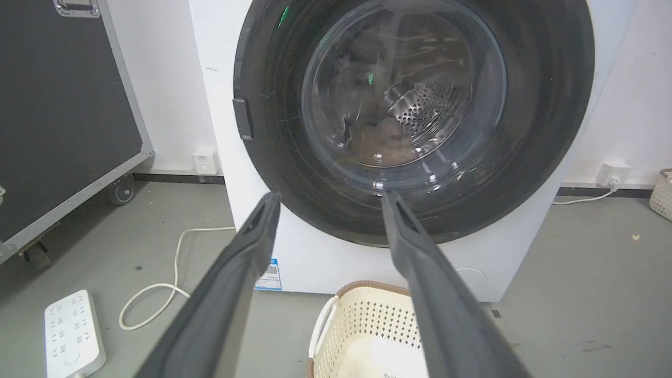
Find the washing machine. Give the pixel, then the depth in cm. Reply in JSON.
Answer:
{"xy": [315, 262], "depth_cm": 57.5}

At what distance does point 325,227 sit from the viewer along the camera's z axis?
0.472m

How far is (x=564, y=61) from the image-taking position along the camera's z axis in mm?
309

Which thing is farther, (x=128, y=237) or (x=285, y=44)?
(x=128, y=237)

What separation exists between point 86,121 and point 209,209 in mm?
483

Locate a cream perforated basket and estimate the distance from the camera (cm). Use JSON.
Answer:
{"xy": [363, 325], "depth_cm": 55.0}

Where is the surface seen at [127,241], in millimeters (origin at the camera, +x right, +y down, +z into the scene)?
(-702, 199, 845)

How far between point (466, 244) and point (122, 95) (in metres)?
1.228

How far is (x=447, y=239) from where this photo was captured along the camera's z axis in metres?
0.447

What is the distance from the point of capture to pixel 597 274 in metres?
0.696

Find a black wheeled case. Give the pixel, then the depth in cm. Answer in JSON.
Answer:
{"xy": [58, 115], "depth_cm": 70.2}

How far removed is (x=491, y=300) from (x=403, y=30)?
2.033 feet

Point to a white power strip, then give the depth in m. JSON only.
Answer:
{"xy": [71, 333], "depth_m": 0.537}

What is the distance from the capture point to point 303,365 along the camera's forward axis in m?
0.516

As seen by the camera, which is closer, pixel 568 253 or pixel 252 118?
pixel 252 118

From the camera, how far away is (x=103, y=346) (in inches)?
21.15

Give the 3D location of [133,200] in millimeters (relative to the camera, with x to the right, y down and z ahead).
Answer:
(-853, 75, 1064)

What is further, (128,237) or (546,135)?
(128,237)

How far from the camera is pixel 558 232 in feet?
2.798

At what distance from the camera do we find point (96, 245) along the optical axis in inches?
32.71

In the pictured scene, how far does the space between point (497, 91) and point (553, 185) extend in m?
0.206
